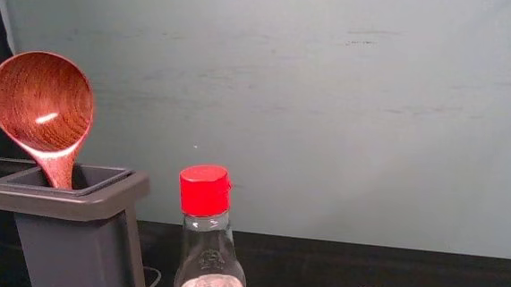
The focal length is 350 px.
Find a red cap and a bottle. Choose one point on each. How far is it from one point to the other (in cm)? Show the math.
Red cap: pixel (204, 183), depth ≈ 19.6 cm
Bottle: pixel (209, 267), depth ≈ 21.6 cm
Offset in the image plane ≈ 5.2 cm
Depth offset = 21.6 − 19.6 = 2.0 cm
Distance = √(offset in the image plane² + depth offset²) = √(5.2² + 2.0²) = 5.6 cm
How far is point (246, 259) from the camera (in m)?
0.44
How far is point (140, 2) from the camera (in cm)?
73.0
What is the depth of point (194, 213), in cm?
20.2
